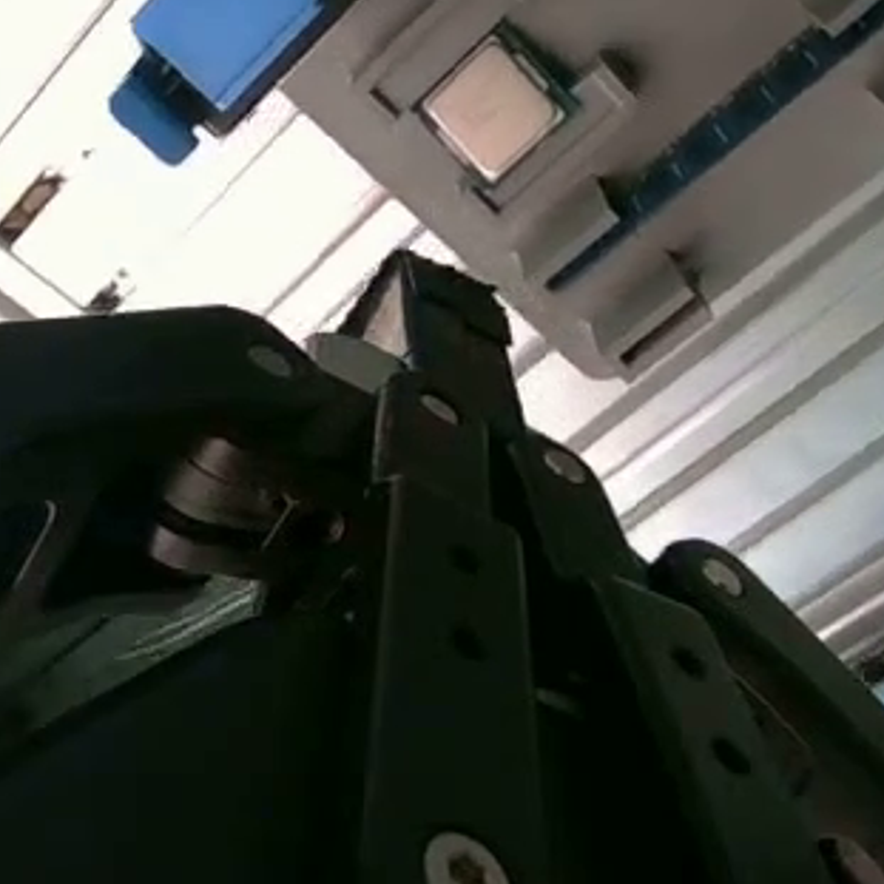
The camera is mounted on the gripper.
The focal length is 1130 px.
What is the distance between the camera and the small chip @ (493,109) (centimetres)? Around 33.6 cm.
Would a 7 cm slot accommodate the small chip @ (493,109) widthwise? Yes.
